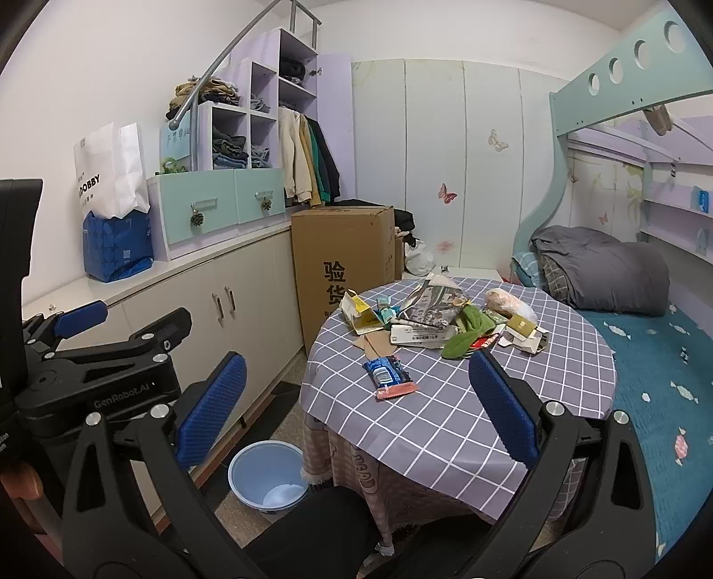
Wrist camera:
I need the actual distance from the blue snack wrapper at (389, 377) to pixel (127, 236), not the on-screen one.
Answer:
839 millimetres
camera to the empty blue bucket at (267, 474) distance pls
Answer:
701 millimetres
At what distance from the camera does the blue snack wrapper at (389, 377) appear?
Answer:
336 millimetres
